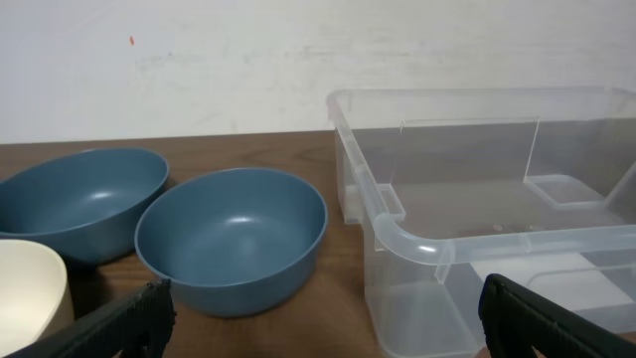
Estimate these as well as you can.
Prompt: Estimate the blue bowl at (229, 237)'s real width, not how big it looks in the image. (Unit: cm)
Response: 15 centimetres.

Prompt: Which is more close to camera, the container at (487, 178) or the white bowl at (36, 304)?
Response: The white bowl.

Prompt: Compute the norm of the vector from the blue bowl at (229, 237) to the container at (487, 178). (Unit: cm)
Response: 35 centimetres.

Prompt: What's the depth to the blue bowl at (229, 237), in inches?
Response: 14 inches.

